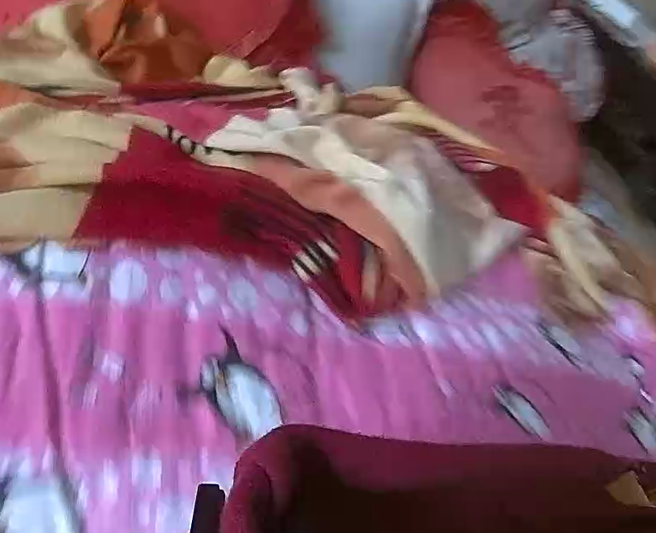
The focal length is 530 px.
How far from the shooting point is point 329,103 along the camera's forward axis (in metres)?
0.481

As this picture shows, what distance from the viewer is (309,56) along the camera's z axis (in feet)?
1.908

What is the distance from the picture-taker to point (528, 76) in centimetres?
87.4

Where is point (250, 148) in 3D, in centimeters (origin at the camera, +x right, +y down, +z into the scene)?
(-5.1, -8.2, 35.4)

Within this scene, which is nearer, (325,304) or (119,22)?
(325,304)

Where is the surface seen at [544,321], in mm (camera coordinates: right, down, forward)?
(182, 38, 415)

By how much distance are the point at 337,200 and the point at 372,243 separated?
0.035 metres

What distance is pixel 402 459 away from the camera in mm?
150

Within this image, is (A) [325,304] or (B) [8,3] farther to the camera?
(B) [8,3]

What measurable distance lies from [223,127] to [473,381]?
0.243m

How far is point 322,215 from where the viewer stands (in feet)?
1.076

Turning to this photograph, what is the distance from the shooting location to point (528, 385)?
34.6cm

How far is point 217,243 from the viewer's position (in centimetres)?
28.9

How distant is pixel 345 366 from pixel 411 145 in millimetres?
213

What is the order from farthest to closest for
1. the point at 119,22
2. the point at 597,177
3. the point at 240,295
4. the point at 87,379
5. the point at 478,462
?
the point at 597,177 → the point at 119,22 → the point at 240,295 → the point at 87,379 → the point at 478,462

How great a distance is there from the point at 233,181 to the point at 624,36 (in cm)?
127.7

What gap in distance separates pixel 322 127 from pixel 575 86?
2.882 feet

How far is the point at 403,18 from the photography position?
0.707 metres

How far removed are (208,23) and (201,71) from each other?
72mm

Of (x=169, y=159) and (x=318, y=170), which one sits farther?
(x=318, y=170)

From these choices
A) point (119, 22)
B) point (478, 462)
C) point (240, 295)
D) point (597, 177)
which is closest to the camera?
point (478, 462)

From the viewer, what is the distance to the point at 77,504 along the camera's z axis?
0.617 feet

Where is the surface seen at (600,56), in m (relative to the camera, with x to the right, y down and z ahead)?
(0.718, -0.576, 1.172)
